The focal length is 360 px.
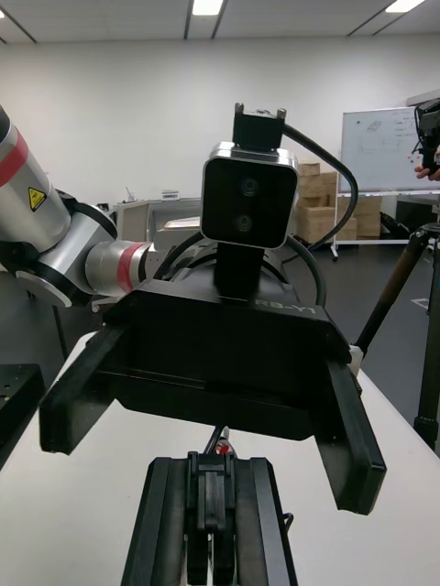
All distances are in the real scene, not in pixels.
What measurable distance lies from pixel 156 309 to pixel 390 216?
5565mm

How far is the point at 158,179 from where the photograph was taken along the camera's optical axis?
15.625 feet

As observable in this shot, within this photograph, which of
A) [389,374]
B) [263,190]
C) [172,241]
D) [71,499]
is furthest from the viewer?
[389,374]

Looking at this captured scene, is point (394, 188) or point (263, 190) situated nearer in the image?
point (263, 190)

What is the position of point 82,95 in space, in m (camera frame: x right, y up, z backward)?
(-1.600, 2.410, -4.328)

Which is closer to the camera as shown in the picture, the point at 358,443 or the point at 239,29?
the point at 358,443

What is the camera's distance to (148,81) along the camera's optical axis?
14.311ft

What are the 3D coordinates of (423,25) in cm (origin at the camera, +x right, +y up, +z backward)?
(258.0, 332.7, -440.9)

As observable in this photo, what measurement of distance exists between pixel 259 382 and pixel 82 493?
503 mm

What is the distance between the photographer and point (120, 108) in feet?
14.490

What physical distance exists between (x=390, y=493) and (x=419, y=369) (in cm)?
198.0

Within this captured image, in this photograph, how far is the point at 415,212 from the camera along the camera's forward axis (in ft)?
15.123

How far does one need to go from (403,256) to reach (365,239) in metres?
4.400

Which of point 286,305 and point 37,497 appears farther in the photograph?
point 37,497

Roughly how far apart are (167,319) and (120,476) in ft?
1.659

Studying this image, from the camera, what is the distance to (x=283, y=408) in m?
0.173

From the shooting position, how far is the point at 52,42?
162.86 inches

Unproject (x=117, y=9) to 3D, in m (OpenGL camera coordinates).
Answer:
(-0.964, 2.828, -3.534)

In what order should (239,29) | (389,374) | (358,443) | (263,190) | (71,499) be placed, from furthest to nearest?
1. (239,29)
2. (389,374)
3. (71,499)
4. (263,190)
5. (358,443)

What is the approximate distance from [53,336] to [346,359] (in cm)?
297.9

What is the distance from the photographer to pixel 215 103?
451.5 centimetres

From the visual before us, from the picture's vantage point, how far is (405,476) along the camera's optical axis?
1.788 ft

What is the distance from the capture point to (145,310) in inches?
6.74
